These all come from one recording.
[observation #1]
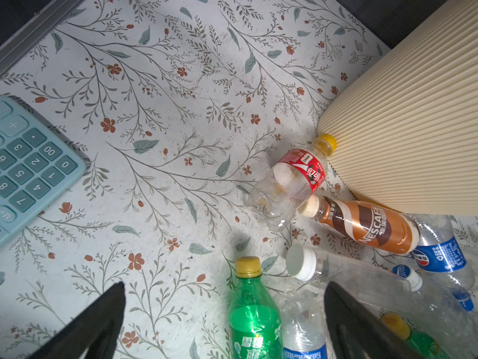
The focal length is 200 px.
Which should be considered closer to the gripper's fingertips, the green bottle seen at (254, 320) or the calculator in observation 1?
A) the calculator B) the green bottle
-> B)
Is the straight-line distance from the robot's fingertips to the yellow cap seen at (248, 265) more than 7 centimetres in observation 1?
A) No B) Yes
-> B)
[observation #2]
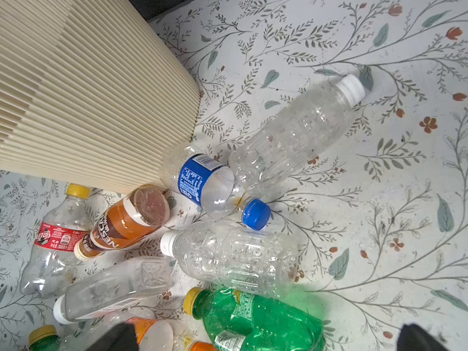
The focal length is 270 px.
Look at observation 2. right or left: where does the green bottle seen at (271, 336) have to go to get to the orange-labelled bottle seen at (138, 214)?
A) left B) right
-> A)
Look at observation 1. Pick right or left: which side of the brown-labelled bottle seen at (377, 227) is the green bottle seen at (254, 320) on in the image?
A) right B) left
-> B)
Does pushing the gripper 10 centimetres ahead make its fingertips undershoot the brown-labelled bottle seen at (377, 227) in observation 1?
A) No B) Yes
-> B)
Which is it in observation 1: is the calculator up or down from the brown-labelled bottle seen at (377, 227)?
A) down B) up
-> B)
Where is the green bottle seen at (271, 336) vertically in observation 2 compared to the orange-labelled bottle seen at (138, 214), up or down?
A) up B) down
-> B)
